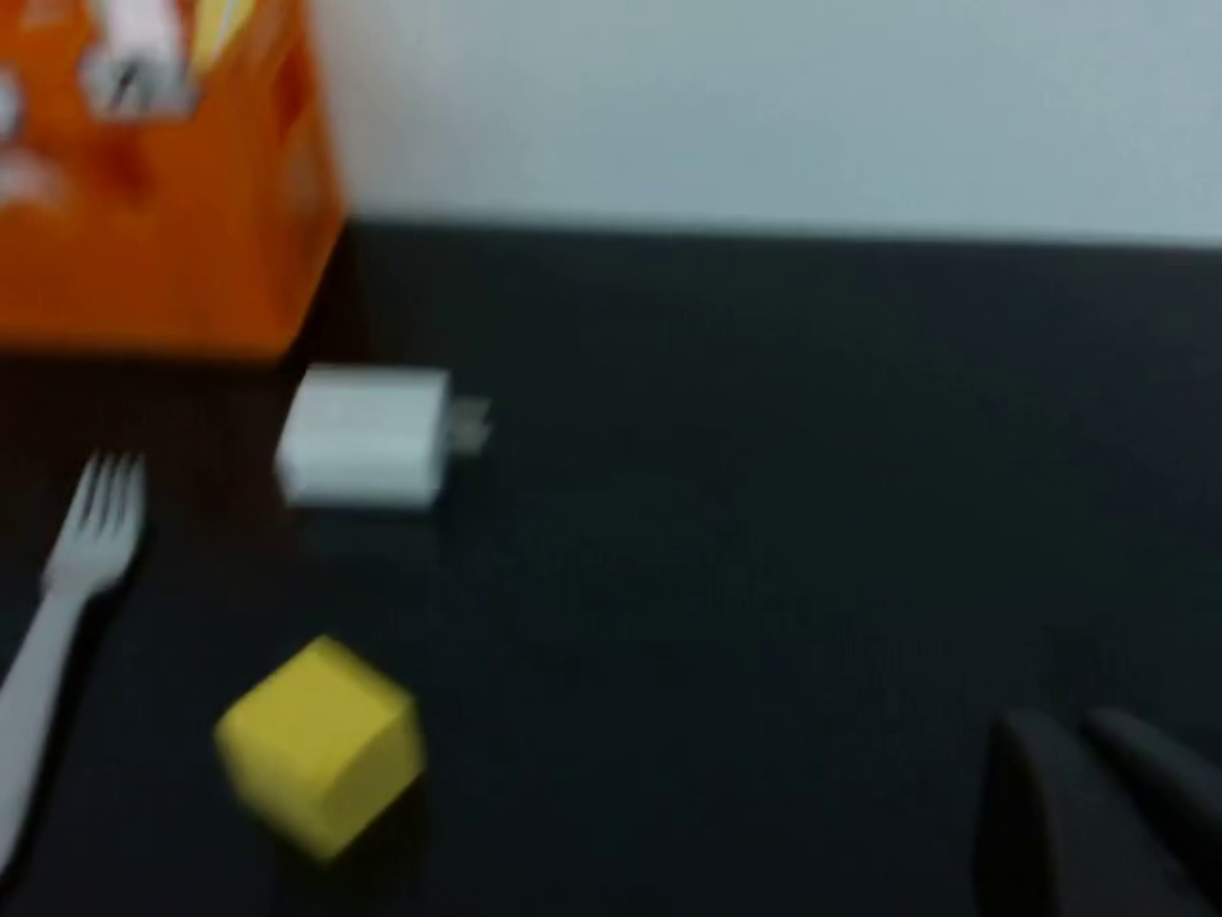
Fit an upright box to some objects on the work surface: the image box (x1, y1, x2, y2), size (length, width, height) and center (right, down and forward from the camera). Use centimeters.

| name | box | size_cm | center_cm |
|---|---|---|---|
| yellow cube | [216, 638, 424, 860] | [3.8, 3.8, 3.6] | [-7.6, 8.1, 31.1] |

